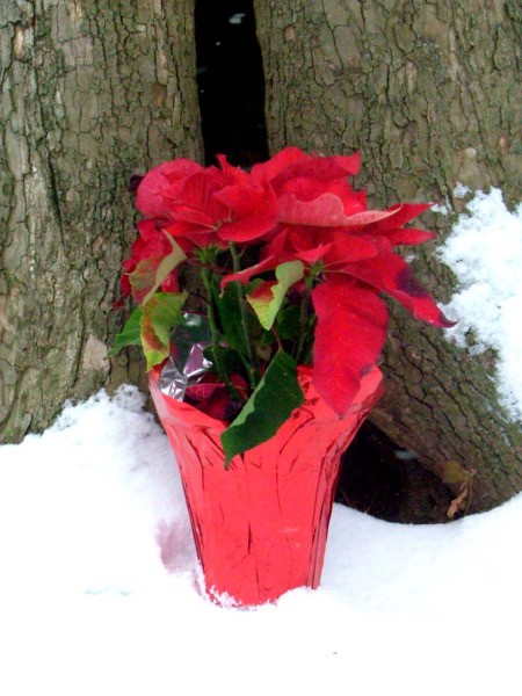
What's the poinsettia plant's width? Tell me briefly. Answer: For the poinsettia plant, the width is 8.7 inches.
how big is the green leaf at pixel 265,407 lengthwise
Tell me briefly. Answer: Taking its longest dimension, the green leaf at pixel 265,407 measures about 3.4 inches.
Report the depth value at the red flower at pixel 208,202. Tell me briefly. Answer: Looking through the camera, the red flower at pixel 208,202 is about 34.3 inches away.
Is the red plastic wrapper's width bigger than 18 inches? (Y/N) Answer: N
